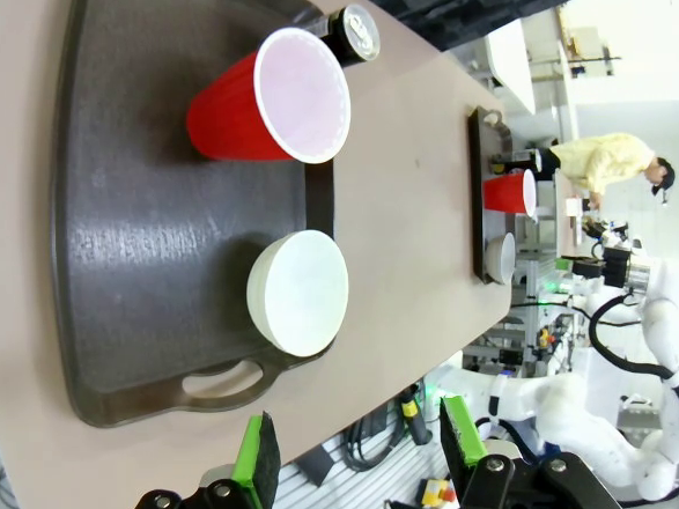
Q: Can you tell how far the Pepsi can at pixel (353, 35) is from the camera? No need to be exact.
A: roughly 41 cm
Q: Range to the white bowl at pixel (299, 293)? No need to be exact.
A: roughly 38 cm
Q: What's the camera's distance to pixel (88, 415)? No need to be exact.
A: roughly 26 cm
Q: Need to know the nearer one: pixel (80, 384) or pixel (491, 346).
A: pixel (80, 384)
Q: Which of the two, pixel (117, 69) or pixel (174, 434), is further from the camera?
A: pixel (174, 434)
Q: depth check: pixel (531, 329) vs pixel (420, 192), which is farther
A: pixel (531, 329)
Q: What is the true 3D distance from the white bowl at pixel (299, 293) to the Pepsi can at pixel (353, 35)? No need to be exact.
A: roughly 28 cm
